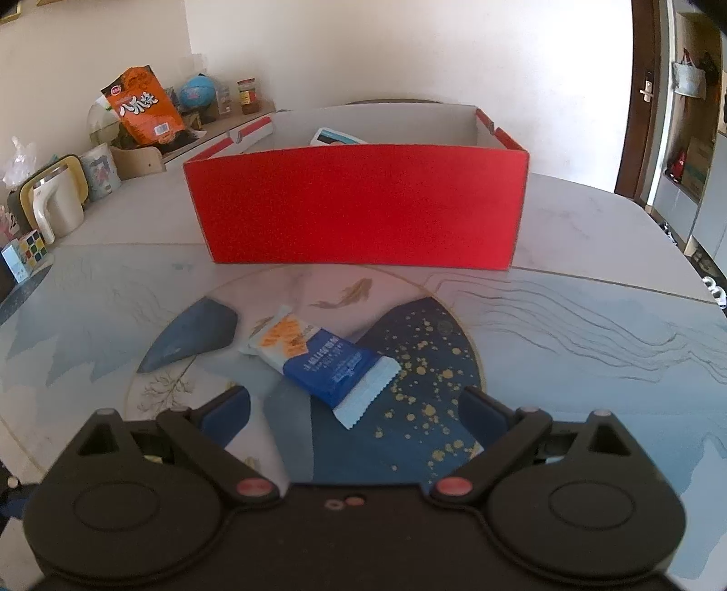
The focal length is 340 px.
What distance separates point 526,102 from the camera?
85.2 cm

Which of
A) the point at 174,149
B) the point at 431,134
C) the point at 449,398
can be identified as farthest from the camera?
the point at 174,149

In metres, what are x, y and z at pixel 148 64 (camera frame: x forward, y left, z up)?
(0.793, 0.745, 0.885)

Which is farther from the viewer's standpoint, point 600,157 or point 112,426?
point 600,157

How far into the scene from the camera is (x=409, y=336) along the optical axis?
22.8 centimetres

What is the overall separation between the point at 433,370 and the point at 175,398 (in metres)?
0.173

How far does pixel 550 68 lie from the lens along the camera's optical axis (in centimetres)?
74.0

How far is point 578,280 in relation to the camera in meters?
0.259

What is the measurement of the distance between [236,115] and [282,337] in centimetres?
123.6

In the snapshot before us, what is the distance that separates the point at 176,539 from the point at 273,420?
15.1cm

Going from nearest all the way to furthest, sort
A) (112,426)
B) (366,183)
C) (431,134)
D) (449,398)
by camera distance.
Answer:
(112,426)
(449,398)
(366,183)
(431,134)

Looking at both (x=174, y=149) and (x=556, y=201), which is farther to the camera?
(x=174, y=149)

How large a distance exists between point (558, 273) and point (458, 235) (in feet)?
0.352

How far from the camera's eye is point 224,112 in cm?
109.0

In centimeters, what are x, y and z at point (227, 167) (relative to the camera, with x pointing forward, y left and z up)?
(24.0, 10.3, 11.4)

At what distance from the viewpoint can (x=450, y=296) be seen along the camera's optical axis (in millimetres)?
256

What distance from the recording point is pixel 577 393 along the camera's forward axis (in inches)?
7.01

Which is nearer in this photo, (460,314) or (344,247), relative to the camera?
(460,314)

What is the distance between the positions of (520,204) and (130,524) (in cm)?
27.7

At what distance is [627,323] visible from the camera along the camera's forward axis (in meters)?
0.215

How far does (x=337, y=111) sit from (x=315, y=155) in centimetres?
21.3

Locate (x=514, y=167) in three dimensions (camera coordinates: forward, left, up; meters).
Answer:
(0.207, -0.113, 0.103)

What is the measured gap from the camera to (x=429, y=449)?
16.6cm
